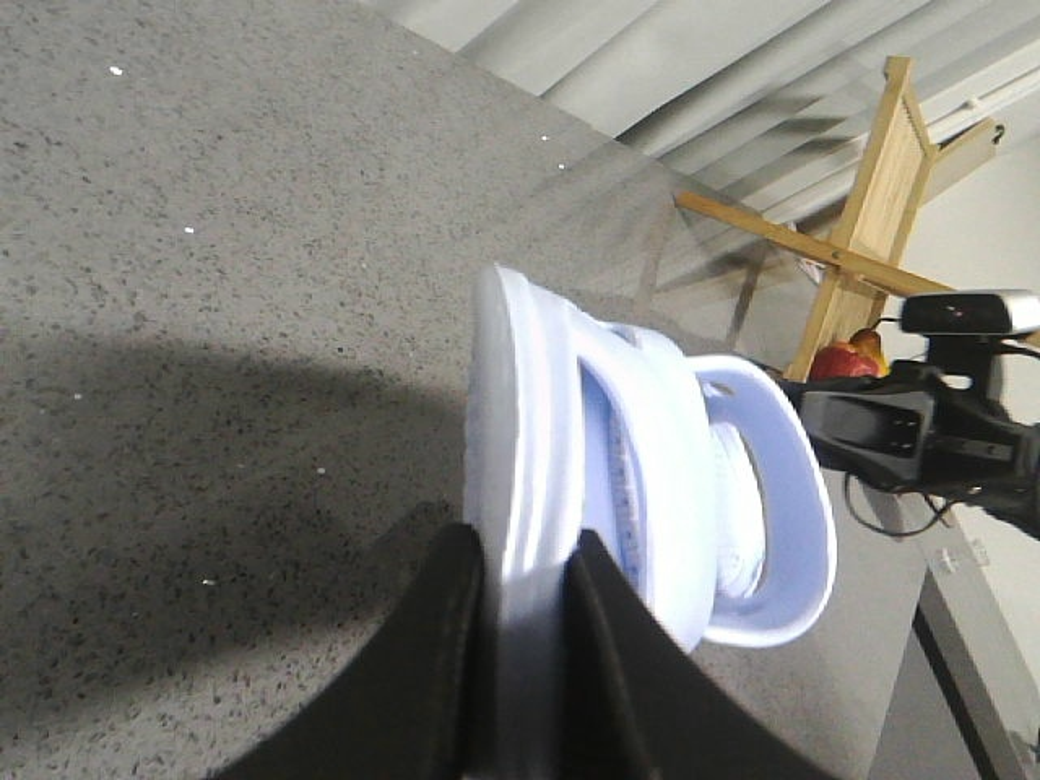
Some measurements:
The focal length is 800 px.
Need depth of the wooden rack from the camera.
85.2 centimeters
